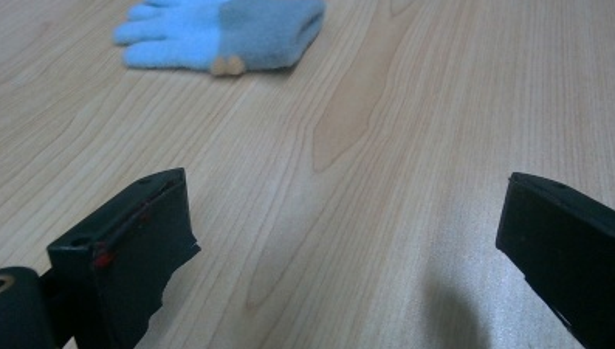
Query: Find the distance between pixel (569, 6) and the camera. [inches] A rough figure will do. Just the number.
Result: 8
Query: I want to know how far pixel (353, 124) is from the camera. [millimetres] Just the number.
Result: 156
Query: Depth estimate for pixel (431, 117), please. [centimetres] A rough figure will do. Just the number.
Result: 16
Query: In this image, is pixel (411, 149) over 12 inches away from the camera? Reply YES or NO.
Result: NO
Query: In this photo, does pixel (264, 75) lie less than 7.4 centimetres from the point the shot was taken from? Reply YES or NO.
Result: NO
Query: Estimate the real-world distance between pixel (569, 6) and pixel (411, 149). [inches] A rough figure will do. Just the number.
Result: 6
